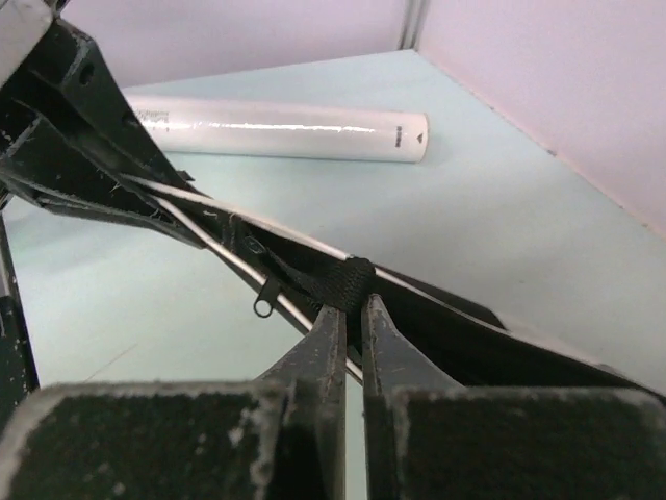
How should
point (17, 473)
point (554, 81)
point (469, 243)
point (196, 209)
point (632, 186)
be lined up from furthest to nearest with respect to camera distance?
point (554, 81) → point (632, 186) → point (469, 243) → point (196, 209) → point (17, 473)

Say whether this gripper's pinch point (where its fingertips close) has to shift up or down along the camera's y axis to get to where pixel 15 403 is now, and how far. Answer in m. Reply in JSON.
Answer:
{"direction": "down", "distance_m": 0.096}

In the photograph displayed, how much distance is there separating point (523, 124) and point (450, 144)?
167mm

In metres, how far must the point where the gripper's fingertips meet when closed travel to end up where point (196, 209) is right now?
0.093

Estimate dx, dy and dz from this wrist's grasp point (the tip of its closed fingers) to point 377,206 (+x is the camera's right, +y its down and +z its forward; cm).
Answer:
(4.7, -7.1, 39.6)

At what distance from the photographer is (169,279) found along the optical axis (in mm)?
438

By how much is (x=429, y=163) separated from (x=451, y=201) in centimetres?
8.0

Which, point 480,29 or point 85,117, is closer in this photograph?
point 85,117

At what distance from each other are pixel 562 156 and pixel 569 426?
0.760 meters

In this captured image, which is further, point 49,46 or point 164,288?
point 164,288

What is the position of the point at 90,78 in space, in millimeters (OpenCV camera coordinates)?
(-84, -59, 158)

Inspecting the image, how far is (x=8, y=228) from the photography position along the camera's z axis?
45.6 centimetres

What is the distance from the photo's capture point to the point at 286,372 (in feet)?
0.277

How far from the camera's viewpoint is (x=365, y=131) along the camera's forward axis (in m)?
0.563

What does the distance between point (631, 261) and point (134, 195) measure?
1.882 feet

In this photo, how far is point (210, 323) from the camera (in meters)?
0.411

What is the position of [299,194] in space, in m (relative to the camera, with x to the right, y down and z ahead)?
(-0.040, -0.067, 0.543)

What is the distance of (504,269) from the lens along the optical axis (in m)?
0.502

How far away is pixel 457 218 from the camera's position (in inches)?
21.67

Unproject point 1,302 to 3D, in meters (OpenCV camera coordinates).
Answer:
(-0.286, 0.045, 0.399)

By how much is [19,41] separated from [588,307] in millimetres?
525

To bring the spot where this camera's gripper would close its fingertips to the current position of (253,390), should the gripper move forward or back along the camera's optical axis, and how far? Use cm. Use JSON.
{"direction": "back", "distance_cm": 11.4}

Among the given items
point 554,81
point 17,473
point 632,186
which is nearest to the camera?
point 17,473

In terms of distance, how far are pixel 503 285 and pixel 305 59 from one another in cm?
55.1

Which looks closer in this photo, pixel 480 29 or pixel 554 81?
pixel 554 81

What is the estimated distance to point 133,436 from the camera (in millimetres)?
32

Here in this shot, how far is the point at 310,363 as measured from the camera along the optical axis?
0.089 meters
